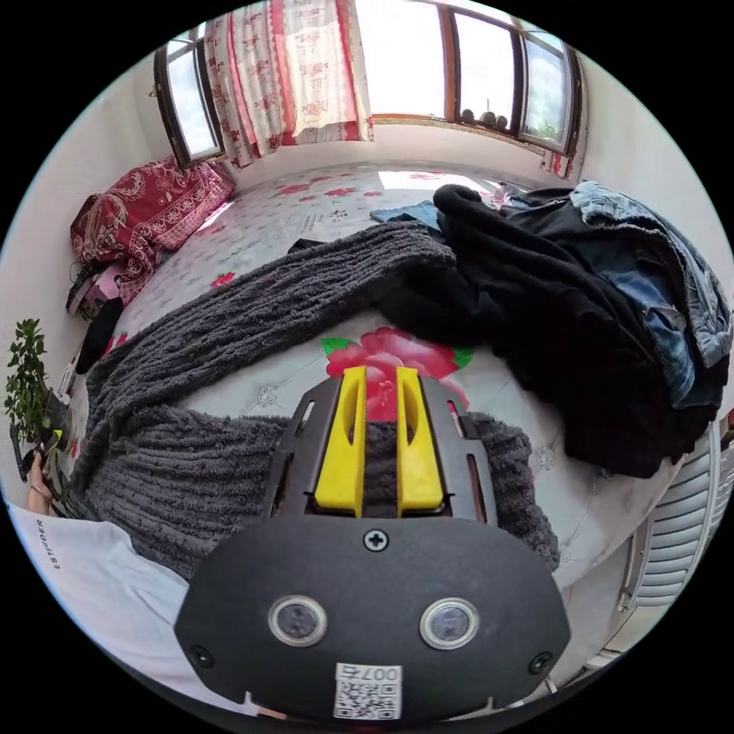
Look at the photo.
camera to the spot at (x=324, y=182) distance pls
In m, please. Just the number. Answer: 1.061
The spot at (x=419, y=300) — depth, in m? Just the number. Answer: 0.367
In this picture, how far from the camera is the spot at (x=365, y=345), in m? Just the number. Answer: 0.374
distance camera the spot at (x=533, y=287)
In m, please. Just the number. Answer: 0.256
